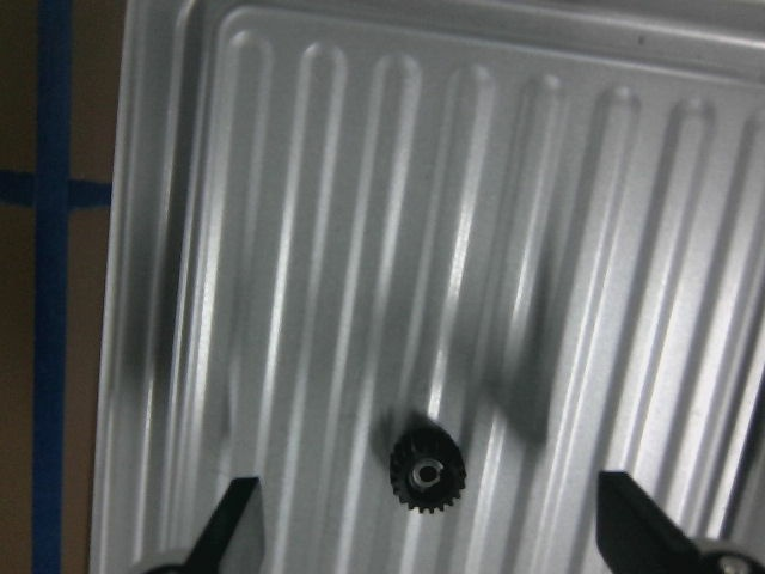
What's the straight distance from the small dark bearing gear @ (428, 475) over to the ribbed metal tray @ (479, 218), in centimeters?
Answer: 7.5
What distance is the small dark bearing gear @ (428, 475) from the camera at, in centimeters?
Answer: 16.0
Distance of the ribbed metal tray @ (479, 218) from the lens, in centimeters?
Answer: 15.7
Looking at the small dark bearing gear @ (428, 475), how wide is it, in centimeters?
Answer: 2.1
